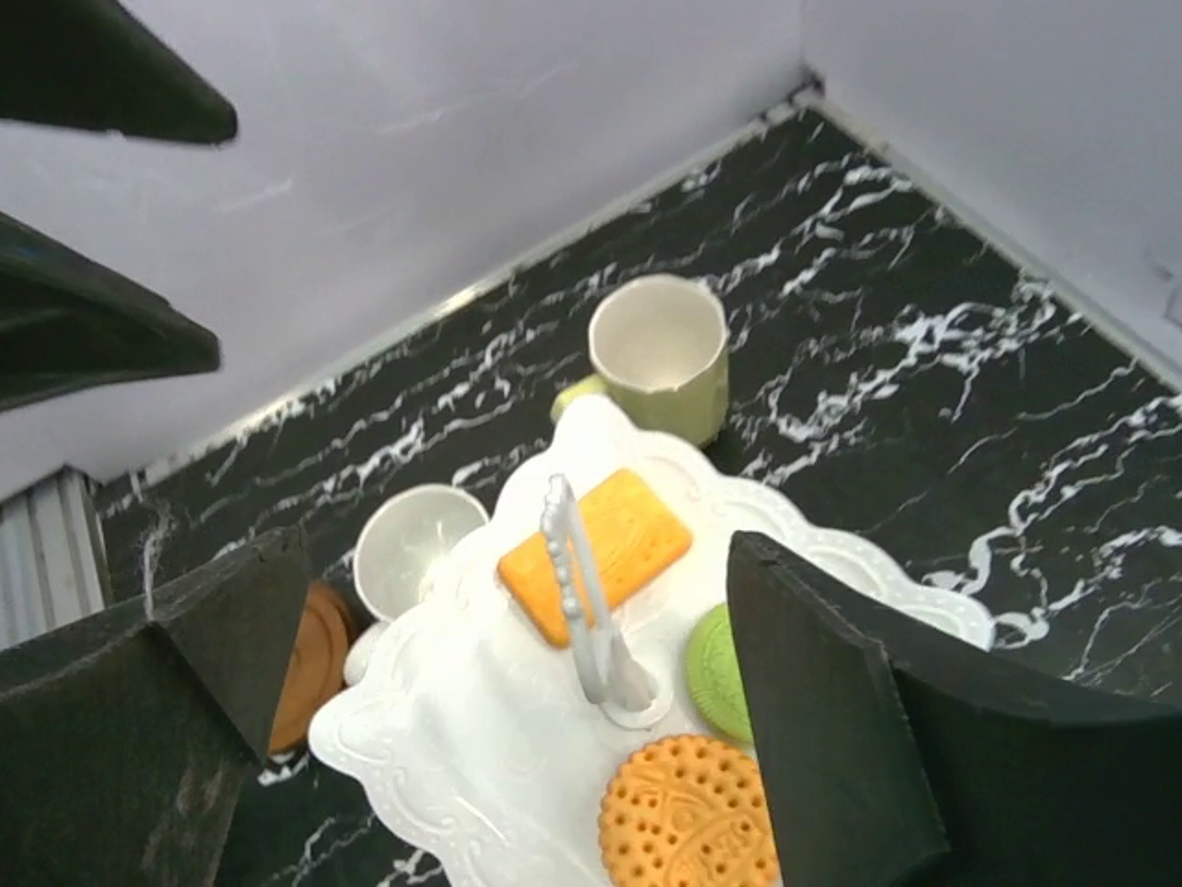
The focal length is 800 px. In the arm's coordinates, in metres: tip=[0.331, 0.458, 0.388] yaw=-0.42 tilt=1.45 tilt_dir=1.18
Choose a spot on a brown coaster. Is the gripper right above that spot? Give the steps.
Brown coaster: pixel (320, 651)
Going straight down, the gripper lands at: (605, 694)
Offset right in the picture ~ -0.219 m
Offset up in the picture ~ 0.106 m
Picture right, in the arm's axes = (cos(yaw), sin(yaw)) = (cos(-0.42), sin(-0.42)) = (0.913, -0.408)
Picture up, in the arm's axes = (-sin(yaw), cos(yaw)) = (0.408, 0.913)
Move = offset right * picture right + offset up * picture up = -0.219 * (0.913, -0.408) + 0.106 * (0.408, 0.913) = (-0.157, 0.186) m
New position = tip + move = (0.331, 0.458) + (-0.157, 0.186) = (0.174, 0.644) m
Length of the move = sqrt((-0.157)**2 + 0.186**2) = 0.243 m
Lined up (within 0.02 m)? 0.243 >= 0.02, so no
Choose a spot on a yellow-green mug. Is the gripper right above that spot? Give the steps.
Yellow-green mug: pixel (658, 324)
Going straight down, the gripper lands at: (605, 694)
Offset right in the picture ~ 0.019 m
Offset up in the picture ~ 0.278 m
Picture right, in the arm's axes = (cos(yaw), sin(yaw)) = (cos(-0.42), sin(-0.42)) = (0.913, -0.408)
Picture up, in the arm's axes = (-sin(yaw), cos(yaw)) = (0.408, 0.913)
Move = offset right * picture right + offset up * picture up = 0.019 * (0.913, -0.408) + 0.278 * (0.408, 0.913) = (0.131, 0.246) m
New position = tip + move = (0.331, 0.458) + (0.131, 0.246) = (0.462, 0.704) m
Length of the move = sqrt(0.131**2 + 0.246**2) = 0.279 m
Lined up (within 0.02 m)? 0.279 >= 0.02, so no
